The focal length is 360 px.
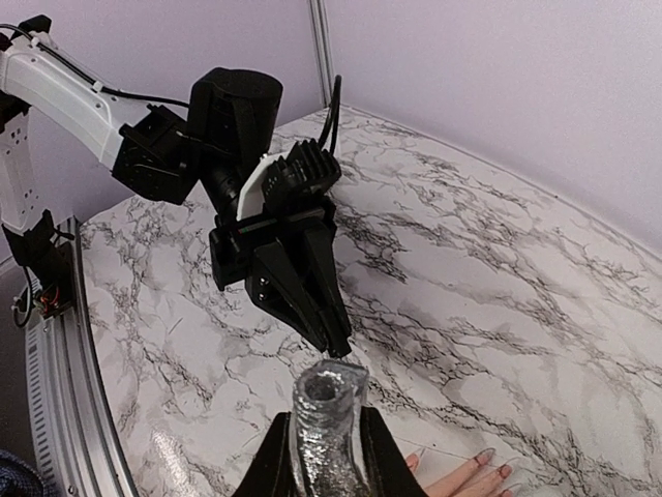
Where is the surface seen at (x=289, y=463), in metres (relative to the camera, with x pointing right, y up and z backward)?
(-0.007, -0.047, -0.067)

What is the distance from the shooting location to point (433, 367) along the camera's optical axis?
0.340 metres

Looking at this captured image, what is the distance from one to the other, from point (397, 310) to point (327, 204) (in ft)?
0.588

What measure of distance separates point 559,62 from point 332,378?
578mm

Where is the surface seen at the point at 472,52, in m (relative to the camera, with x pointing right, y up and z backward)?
(0.268, 0.346, -0.536)

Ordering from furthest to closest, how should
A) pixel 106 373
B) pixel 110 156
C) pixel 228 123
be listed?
pixel 106 373, pixel 110 156, pixel 228 123

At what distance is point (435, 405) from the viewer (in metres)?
0.308

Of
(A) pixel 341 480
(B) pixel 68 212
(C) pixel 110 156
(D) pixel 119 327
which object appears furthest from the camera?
(B) pixel 68 212

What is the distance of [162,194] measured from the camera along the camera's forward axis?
30.0cm

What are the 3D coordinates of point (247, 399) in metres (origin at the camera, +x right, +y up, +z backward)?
(-0.077, -0.157, -0.340)

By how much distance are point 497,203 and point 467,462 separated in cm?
39.6

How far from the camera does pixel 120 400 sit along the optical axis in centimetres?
34.6

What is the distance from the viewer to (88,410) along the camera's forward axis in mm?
338

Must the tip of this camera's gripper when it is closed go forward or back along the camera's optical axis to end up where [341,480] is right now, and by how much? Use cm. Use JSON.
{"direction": "back", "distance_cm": 3.2}

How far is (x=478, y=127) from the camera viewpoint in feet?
2.019

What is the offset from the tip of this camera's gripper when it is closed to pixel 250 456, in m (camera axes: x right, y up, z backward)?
(-0.068, -0.146, -0.199)

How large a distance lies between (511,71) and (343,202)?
36.8 cm

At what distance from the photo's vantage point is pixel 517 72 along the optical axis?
48.5 centimetres

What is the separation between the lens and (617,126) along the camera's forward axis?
0.382 metres

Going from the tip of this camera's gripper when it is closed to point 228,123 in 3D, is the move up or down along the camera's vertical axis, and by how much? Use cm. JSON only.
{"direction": "up", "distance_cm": 14.6}

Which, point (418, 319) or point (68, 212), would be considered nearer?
point (418, 319)

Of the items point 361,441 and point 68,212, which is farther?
point 68,212

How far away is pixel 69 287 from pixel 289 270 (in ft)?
1.580

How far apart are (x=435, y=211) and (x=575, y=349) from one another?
0.285 metres

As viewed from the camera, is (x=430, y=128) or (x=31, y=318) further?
(x=430, y=128)

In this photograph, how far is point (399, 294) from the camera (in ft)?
1.366

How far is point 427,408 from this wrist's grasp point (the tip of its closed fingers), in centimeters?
25.8
